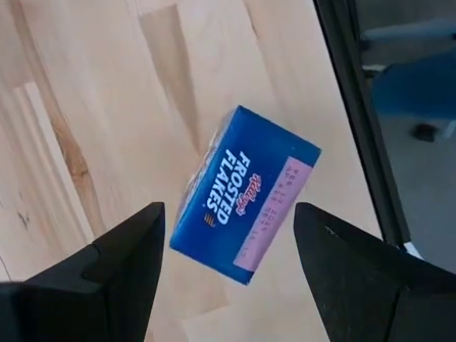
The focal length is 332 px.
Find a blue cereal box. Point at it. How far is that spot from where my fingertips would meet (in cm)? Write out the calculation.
Where the fingertips would meet: pixel (234, 219), depth ≈ 11.0 cm
Blue cereal box: pixel (245, 193), depth ≈ 14.7 cm
Ahead = object depth - fingertip depth = 14.7 - 11.0 = 3.7 cm
Right of the fingertips ≈ 0.8 cm
Down from the fingertips ≈ -0.5 cm
Total distance = √(ahead² + right² + down²) = √(3.7² + 0.8² + (-0.5)²) = 3.8 cm
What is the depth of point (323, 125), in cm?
27.0
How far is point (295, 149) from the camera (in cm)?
14.7
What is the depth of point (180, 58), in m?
0.263
